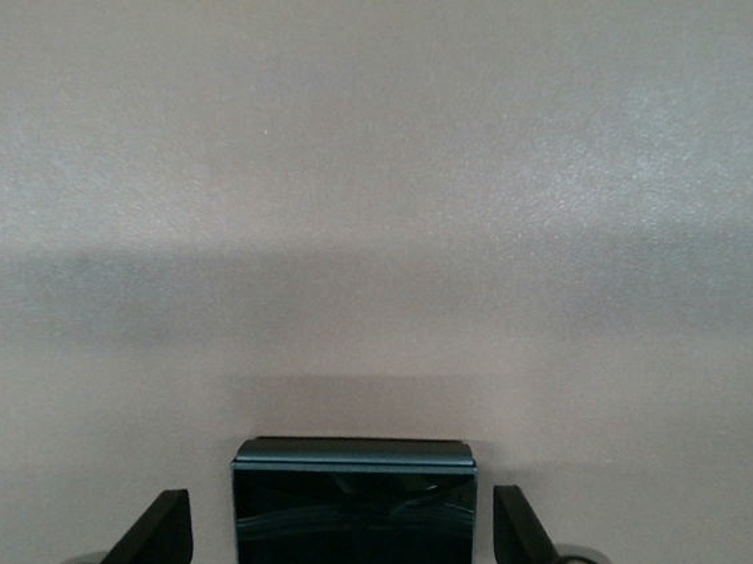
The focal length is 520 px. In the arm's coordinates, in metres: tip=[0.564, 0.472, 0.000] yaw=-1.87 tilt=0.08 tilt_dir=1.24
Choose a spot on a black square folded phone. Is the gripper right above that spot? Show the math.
Black square folded phone: at (356, 542)
Going straight down, the gripper lands at: (342, 496)
Offset right in the image ≈ 0.006 m
Offset up in the image ≈ -0.006 m
Image right, in the arm's axes = (cos(yaw), sin(yaw)) = (cos(-1.87), sin(-1.87)) = (-0.295, -0.956)
Image up, in the arm's axes = (-sin(yaw), cos(yaw)) = (0.956, -0.295)
Move = offset right · image right + offset up · image up = 0.006 · (-0.295, -0.956) + (-0.006) · (0.956, -0.295) = (-0.008, -0.004) m
New position = tip + move = (0.564, 0.472) + (-0.008, -0.004) = (0.556, 0.468) m
Length of the move = √((-0.008)² + (-0.004)²) = 0.009 m
Lined up (within 0.02 m)? 0.009 < 0.02, so yes
